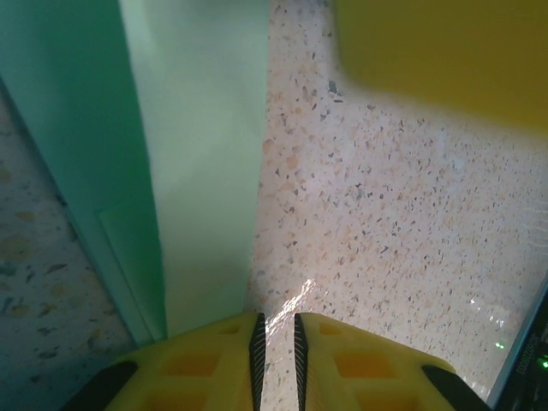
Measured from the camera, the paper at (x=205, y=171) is 77 mm away.
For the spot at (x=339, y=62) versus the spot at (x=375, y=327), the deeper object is the spot at (x=375, y=327).
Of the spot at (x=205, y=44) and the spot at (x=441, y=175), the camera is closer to the spot at (x=205, y=44).
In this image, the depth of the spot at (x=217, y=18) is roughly 73 mm.
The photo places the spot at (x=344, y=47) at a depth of 101 mm.
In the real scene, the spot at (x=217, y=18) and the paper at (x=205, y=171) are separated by 34 mm, point to point.
